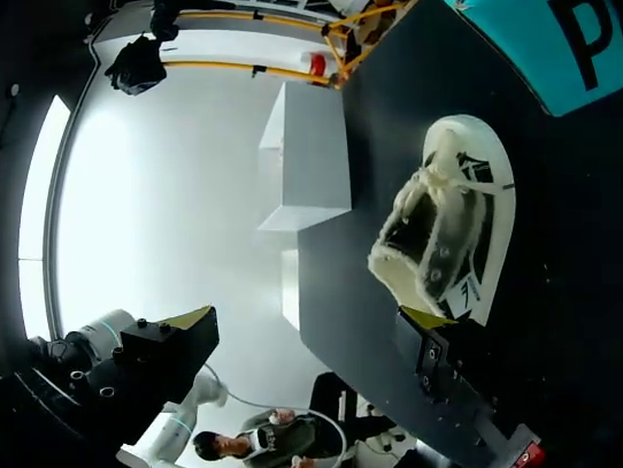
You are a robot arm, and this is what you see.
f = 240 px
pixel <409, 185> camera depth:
20.9 centimeters
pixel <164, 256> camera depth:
140.7 centimeters
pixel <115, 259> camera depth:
127.3 centimeters
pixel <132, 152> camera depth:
134.6 centimeters
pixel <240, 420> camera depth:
142.3 centimeters
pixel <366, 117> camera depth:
41.5 centimeters
